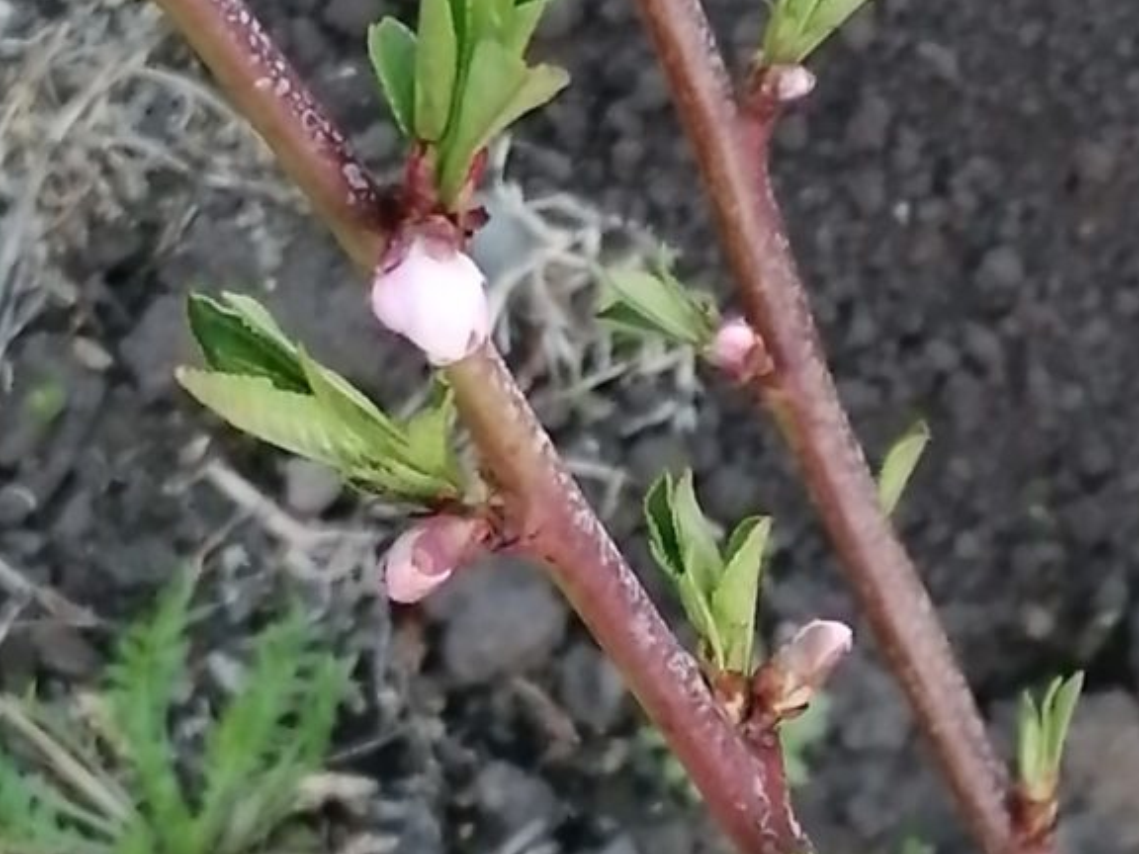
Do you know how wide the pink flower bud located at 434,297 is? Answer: Approximately 1.2 centimetres.
